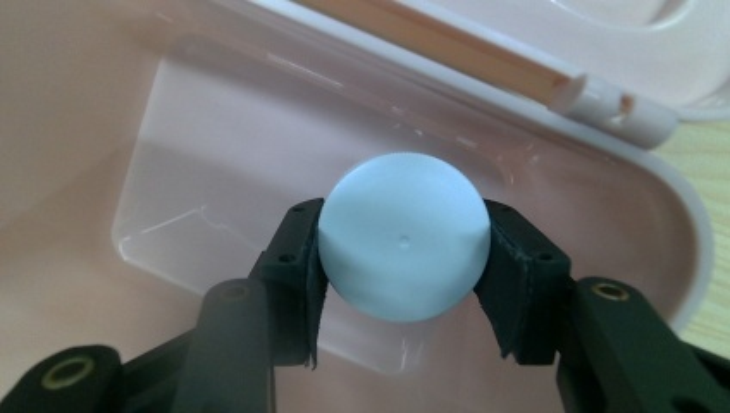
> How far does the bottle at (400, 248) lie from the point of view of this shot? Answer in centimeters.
around 9 centimetres
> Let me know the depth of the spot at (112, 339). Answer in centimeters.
around 18 centimetres
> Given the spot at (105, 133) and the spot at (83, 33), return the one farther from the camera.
the spot at (105, 133)
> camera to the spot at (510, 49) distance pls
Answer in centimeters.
around 8 centimetres
